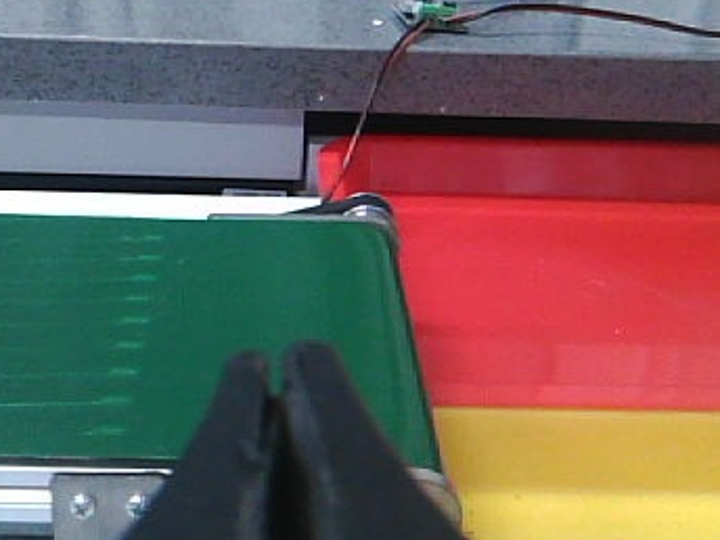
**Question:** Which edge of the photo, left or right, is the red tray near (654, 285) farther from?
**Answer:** Left

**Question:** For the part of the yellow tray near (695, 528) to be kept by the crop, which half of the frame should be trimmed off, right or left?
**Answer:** Left

